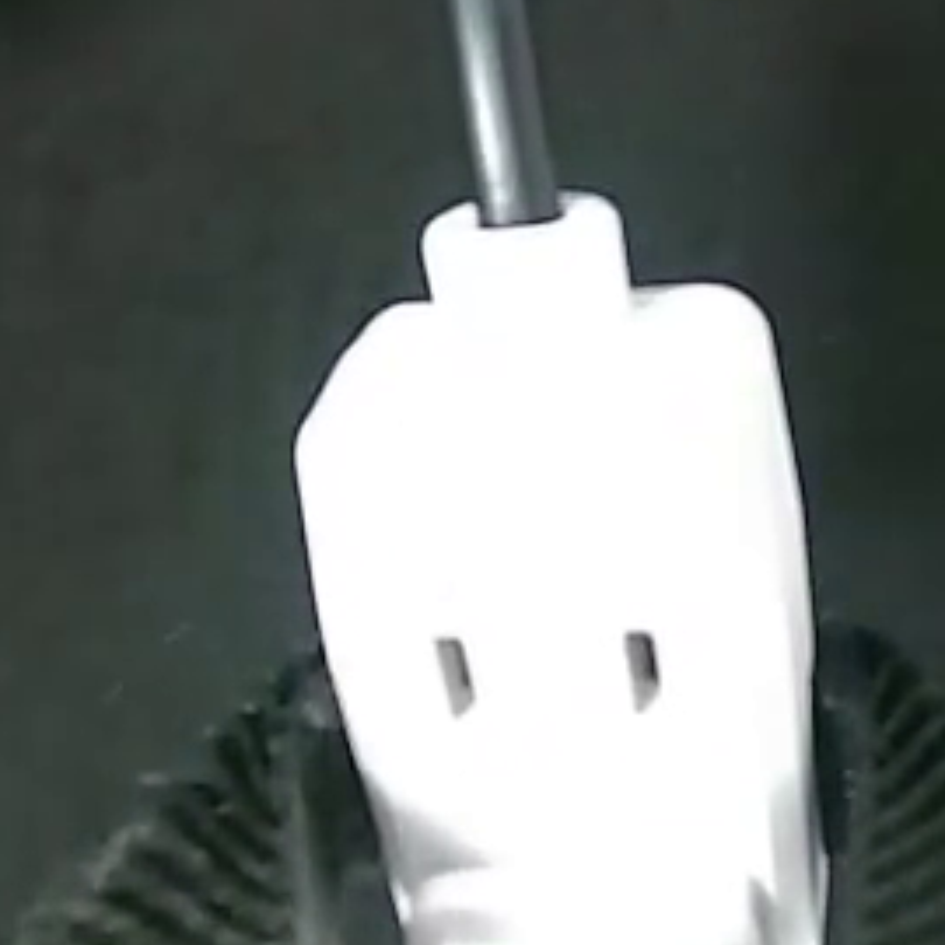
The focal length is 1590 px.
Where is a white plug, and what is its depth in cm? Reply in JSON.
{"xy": [554, 526], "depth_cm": 10.2}
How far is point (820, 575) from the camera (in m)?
0.171
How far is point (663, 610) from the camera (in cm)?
10.4
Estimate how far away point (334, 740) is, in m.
0.115
